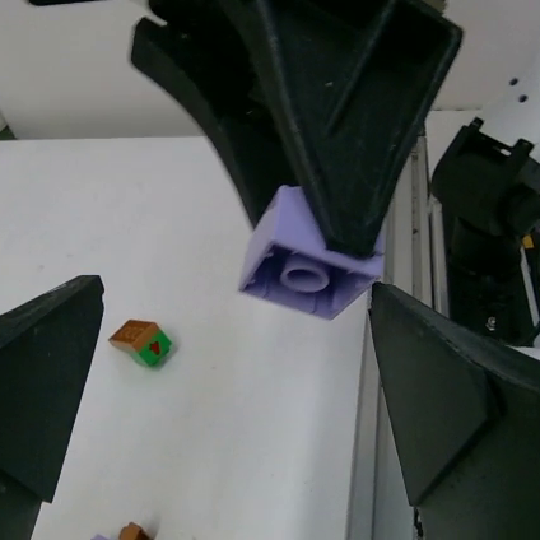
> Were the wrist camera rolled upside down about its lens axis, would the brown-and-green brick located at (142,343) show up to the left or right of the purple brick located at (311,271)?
Right
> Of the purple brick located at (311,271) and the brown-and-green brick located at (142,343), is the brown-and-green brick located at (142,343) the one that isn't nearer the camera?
Yes
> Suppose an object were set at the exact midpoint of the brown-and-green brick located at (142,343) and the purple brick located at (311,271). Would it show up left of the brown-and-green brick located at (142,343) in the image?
No
